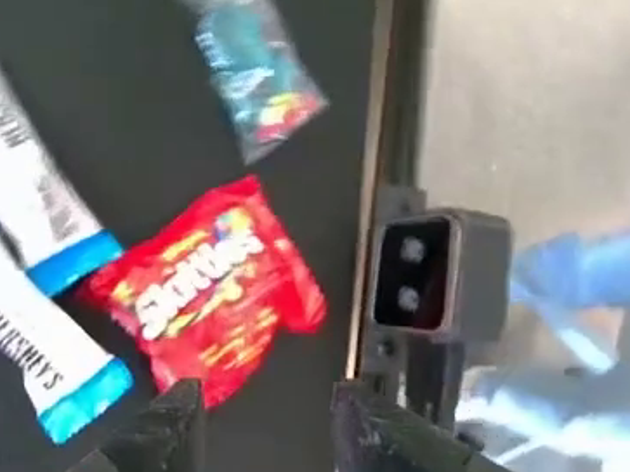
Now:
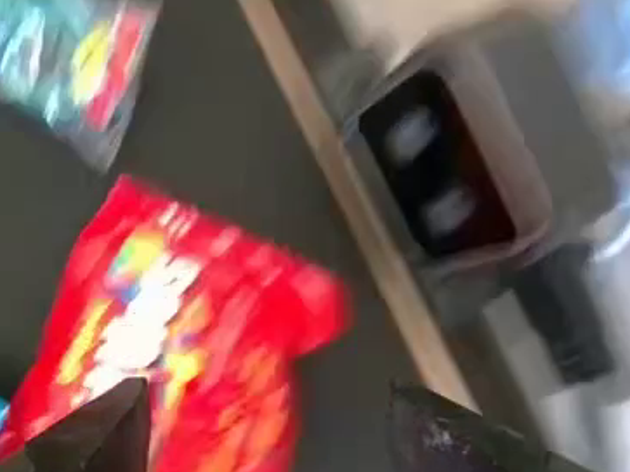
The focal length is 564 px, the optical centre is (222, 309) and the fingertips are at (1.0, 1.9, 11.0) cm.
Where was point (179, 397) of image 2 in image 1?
[220, 304]
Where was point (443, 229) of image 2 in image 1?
[403, 308]
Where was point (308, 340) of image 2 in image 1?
[294, 322]
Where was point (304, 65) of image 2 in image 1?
[380, 179]
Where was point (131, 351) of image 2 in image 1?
[208, 265]
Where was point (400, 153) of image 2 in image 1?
[402, 256]
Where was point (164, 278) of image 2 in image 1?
[243, 241]
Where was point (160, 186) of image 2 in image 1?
[266, 194]
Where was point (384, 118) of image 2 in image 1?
[403, 233]
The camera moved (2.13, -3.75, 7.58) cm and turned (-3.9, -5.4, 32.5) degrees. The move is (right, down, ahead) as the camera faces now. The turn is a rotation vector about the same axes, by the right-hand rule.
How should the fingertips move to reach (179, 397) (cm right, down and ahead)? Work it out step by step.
Same point in image 1: (220, 304)
Lens distortion: small
Corrected for the turn = (220, 304) rotated by (3.9, 5.4, -32.5) degrees = (258, 255)
Parallax in y = 255 − 397 = -142 px
Pixels from centre = 255 − 309 = -54 px
Depth = (focal length × move down − pixels from centre × move ahead) ÷ parallax = (564 × (-3.75) − (-54) × 7.58) ÷ (-142) = (-2115 − (-409.32)) ÷ (-142) = -1705.68 ÷ (-142) = 12.0 cm
Right of the camera = (x − centre x) × depth ÷ focal length = (179 − 222) × 12.0 ÷ 564 = -0.9 cm
Down from the camera = (y − centre y) × depth ÷ focal length = (397 − 309) × 12.0 ÷ 564 = 1.9 cm
From the fingertips = (right, down, depth) − fingertips = (-0.9, 1.9, 12.0) − (1.0, 1.9, 11.0) = (-1.9, 0.0, 1.0) cm
Between the fingers? maybe
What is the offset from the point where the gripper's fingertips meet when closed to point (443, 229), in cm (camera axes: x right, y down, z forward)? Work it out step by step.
Same point in image 1: (403, 308)
Lens distortion: small
Corrected for the turn = (403, 308) rotated by (3.9, 5.4, -32.5) degrees = (421, 154)
Parallax in y = 154 − 229 = -75 px
Pixels from centre = 154 − 309 = -155 px
Depth = (focal length × move down − pixels from centre × move ahead) ÷ parallax = (564 × (-3.75) − (-155) × 7.58) ÷ (-75) = (-2115 − (-1174.9)) ÷ (-75) = -940.1 ÷ (-75) = 12.5 cm
Right of the camera = (x − centre x) × depth ÷ focal length = (443 − 222) × 12.5 ÷ 564 = 4.9 cm
Down from the camera = (y − centre y) × depth ÷ focal length = (229 − 309) × 12.5 ÷ 564 = -1.8 cm
From the fingertips = (right, down, depth) − fingertips = (4.9, -1.8, 12.5) − (1.0, 1.9, 11.0) = (3.9, -3.7, 1.5) cm
Between the fingers? no
